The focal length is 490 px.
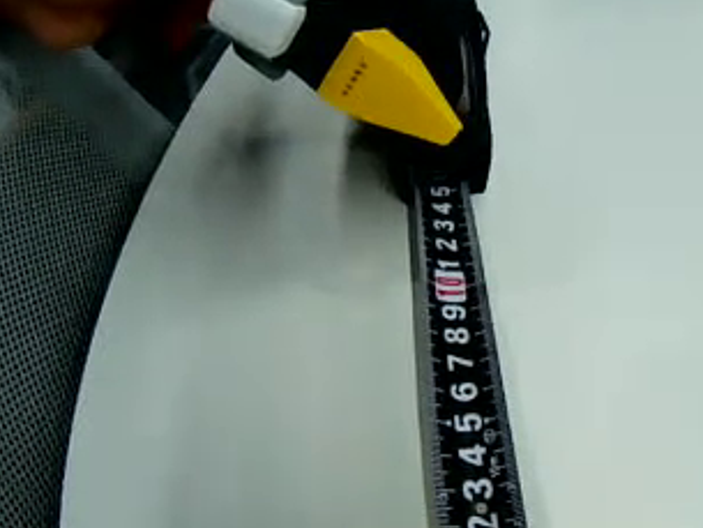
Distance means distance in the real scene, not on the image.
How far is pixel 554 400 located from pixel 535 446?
1.6 centimetres

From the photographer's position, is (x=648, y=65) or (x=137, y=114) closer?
(x=648, y=65)

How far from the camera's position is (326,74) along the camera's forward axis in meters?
0.160

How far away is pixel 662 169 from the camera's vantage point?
18.3 cm

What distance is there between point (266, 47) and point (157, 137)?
0.197 m

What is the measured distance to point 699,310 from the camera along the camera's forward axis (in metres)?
0.137

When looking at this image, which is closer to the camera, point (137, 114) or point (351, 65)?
point (351, 65)

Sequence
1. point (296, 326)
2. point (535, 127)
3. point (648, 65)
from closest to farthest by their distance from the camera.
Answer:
point (296, 326) < point (535, 127) < point (648, 65)

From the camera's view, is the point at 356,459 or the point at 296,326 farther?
the point at 296,326

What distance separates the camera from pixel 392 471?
136mm

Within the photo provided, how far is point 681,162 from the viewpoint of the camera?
7.23 inches

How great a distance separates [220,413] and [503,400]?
100 mm

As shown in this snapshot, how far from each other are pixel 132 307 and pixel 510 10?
12.57 inches

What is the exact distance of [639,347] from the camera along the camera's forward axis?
0.447ft

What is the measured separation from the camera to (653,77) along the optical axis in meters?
0.232

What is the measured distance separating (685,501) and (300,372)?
5.15 inches

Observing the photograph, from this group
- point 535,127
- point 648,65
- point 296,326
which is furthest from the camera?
point 648,65

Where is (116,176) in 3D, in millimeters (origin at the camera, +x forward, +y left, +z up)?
(288, 154, 59)

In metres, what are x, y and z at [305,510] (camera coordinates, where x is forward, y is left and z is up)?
(0.135, 0.017, -0.073)

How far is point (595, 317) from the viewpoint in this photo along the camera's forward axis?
0.485 ft

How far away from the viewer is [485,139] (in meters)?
0.181

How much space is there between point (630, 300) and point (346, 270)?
106 millimetres

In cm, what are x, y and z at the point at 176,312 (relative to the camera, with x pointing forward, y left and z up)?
(20.5, 7.8, -1.9)
